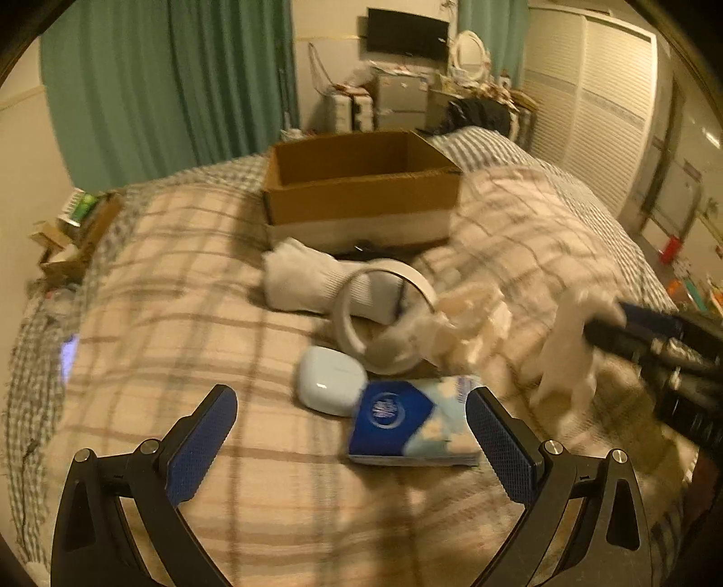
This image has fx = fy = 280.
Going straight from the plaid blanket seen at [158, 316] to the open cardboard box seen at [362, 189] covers 21.9 cm.
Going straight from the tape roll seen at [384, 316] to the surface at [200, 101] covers 238.4 cm.
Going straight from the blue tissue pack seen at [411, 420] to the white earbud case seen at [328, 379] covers 5.9 cm.
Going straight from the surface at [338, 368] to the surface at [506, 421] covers 11.6 cm.
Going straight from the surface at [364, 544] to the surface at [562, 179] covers 81.2 cm.
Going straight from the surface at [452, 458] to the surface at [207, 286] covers 23.3 cm.
